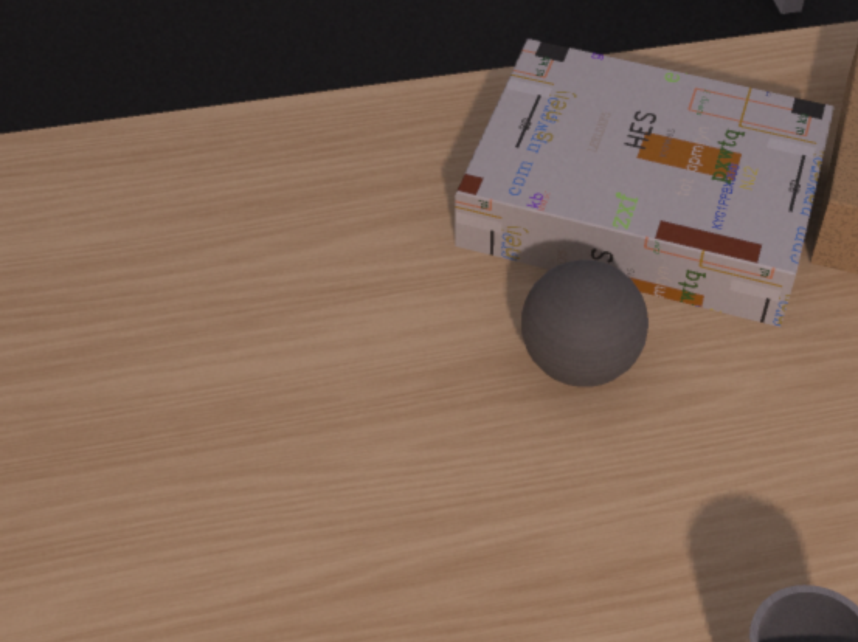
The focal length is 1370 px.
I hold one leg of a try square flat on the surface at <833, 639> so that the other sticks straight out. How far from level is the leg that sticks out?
Roughly 4°.
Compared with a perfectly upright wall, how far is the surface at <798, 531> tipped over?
Roughly 90°.
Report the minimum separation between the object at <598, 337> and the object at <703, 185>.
Roughly 2 cm.
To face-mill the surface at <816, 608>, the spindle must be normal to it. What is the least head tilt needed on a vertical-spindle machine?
Roughly 89°.
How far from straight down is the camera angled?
Roughly 39°.
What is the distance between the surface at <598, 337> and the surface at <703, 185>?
Roughly 11 cm.
